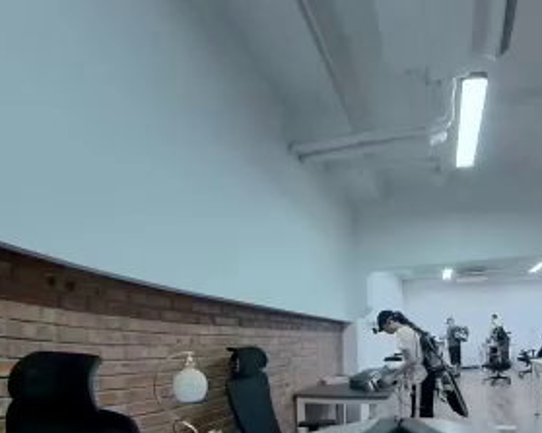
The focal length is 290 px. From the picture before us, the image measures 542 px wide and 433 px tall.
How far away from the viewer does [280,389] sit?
80.49 inches

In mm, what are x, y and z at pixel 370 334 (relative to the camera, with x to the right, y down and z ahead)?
(1230, 1562, 3493)

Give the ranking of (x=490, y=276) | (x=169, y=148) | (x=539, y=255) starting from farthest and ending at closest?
(x=490, y=276)
(x=539, y=255)
(x=169, y=148)

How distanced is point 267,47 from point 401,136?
4.070ft

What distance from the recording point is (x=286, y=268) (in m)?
2.267

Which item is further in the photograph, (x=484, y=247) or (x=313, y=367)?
(x=484, y=247)

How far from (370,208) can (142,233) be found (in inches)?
126.38

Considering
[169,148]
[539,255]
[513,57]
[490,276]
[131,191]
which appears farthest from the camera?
[490,276]

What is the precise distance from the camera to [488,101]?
2.248m

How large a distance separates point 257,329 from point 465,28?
2.326 metres

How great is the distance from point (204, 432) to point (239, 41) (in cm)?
242.9

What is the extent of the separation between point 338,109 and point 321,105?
0.529ft

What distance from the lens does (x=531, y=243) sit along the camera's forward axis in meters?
2.595

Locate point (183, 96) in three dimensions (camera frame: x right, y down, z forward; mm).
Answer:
(-472, -619, 1611)

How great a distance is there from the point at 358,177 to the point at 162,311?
8.971ft

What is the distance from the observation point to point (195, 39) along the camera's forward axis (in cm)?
169.8

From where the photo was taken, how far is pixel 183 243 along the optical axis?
1481 mm

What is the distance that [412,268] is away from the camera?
11.074 feet

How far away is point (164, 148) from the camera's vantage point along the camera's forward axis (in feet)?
4.825

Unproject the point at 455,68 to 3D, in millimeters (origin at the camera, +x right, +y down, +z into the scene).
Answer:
(1086, -1031, 1596)

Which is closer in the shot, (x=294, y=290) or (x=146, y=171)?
(x=146, y=171)

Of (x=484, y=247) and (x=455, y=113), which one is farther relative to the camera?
(x=484, y=247)

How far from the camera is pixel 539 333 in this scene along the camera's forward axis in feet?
11.099
